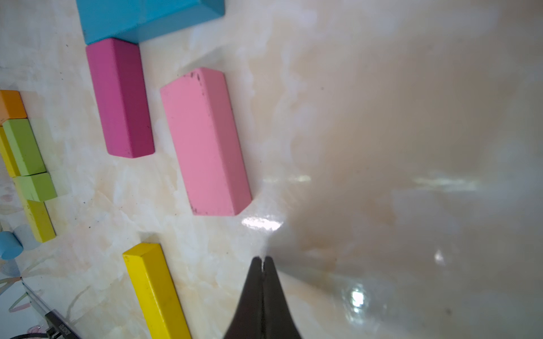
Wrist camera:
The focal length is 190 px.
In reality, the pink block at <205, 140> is 3 centimeters wide.
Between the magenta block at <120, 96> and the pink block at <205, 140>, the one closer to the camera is the pink block.
